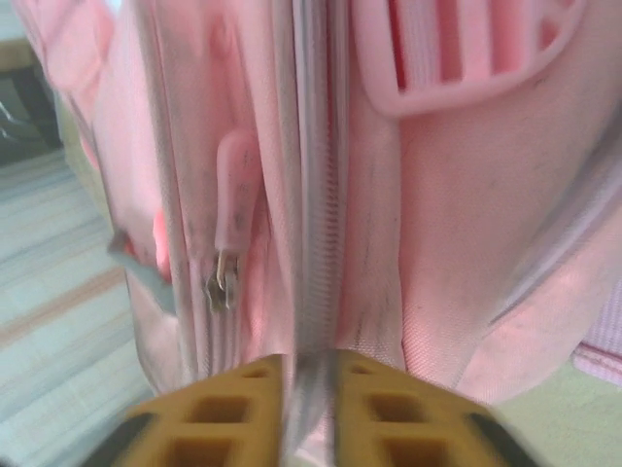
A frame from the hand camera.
Hey, which is nearer the camera, the spot at [41, 162] or the spot at [2, 331]? The spot at [2, 331]
Straight-line distance, the spot at [15, 391] to the spot at [71, 419]? About 9.5 cm
How far does the camera sit from the spot at [71, 419]? About 61.2 cm
Along the optical axis, what's the offset from the spot at [415, 424] to the spot at [15, 391]? About 52.8 cm
